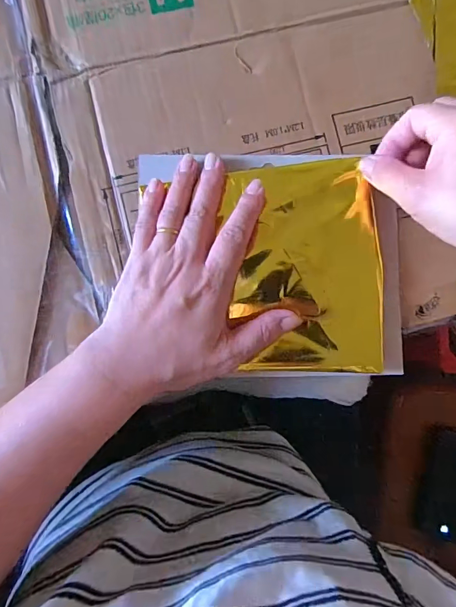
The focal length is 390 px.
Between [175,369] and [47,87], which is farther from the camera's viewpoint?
[47,87]

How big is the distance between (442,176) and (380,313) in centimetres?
10.2

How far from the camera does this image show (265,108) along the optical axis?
283 mm

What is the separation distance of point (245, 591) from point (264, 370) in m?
0.120

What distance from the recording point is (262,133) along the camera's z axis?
0.928 ft

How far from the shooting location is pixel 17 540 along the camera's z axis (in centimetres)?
23.9

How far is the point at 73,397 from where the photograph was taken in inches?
9.09

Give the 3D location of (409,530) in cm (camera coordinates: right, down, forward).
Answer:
(27.2, 33.6, 60.3)

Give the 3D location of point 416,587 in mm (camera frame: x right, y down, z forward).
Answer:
(113, 168, 244)

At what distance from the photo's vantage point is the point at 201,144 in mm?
283

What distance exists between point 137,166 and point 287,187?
0.370 feet

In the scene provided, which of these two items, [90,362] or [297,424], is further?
[297,424]

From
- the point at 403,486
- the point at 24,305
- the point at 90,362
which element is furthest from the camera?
the point at 403,486

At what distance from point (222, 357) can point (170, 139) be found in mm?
165

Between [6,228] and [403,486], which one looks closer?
[6,228]

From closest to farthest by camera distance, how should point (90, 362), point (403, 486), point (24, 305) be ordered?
point (90, 362) → point (24, 305) → point (403, 486)

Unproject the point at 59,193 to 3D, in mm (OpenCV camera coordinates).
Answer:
(-123, -82, 284)

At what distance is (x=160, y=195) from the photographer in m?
0.270

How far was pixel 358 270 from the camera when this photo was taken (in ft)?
0.905

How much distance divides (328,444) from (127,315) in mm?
513

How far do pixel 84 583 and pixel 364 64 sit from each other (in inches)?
15.42

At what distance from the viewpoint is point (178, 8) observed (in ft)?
0.930

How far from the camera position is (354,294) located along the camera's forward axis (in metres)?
0.276
